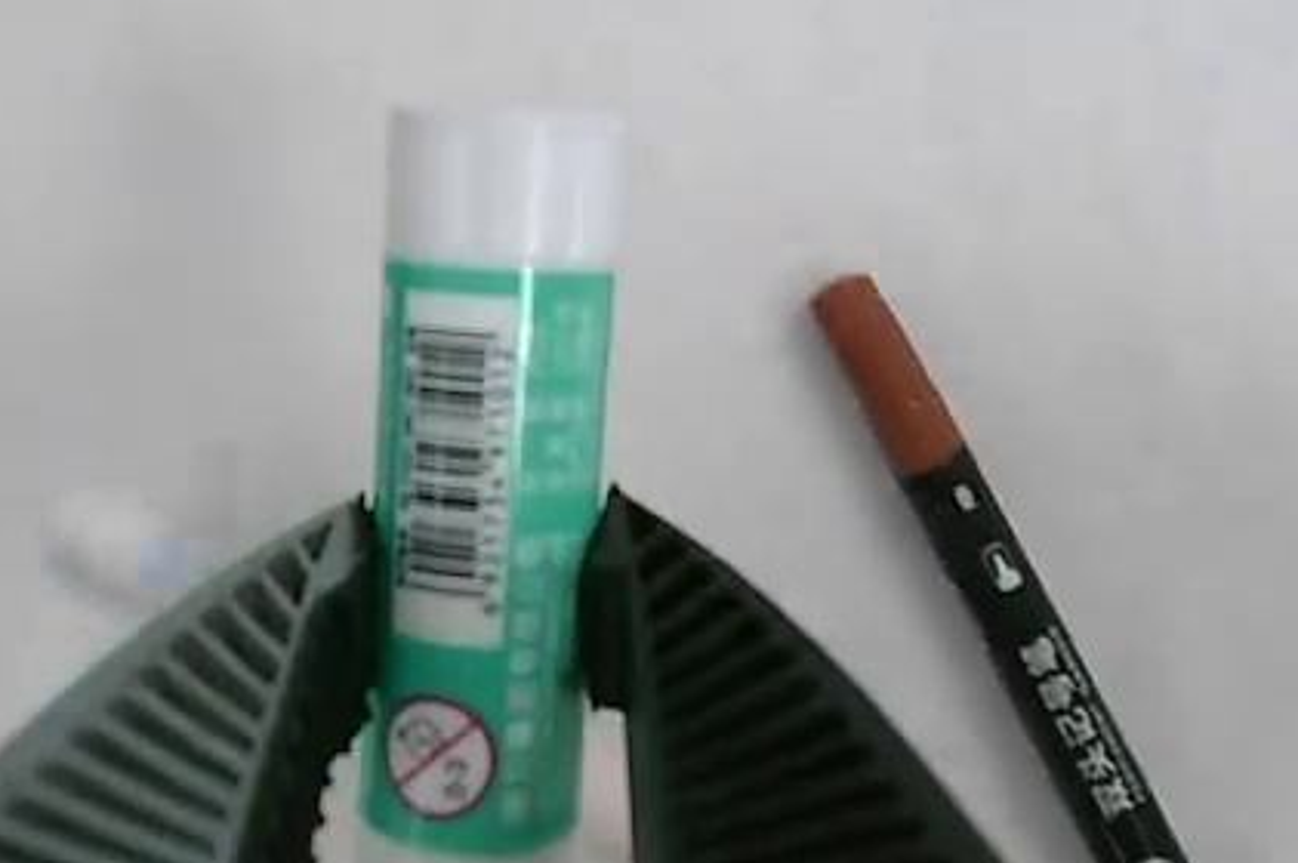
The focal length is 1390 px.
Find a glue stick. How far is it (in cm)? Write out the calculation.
Pixel: (501, 368)
Edge pixels: (387, 567), (575, 576)
Size in the image = √((575 - 387)² + (576 - 567)²) = 188 px
True size ≈ 1.7 cm
Depth = focal length × true size / size in the image = 1390 × 1.7 / 188 = 12.6 cm
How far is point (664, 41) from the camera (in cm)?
18.8
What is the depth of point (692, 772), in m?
0.099
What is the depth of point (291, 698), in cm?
10.4
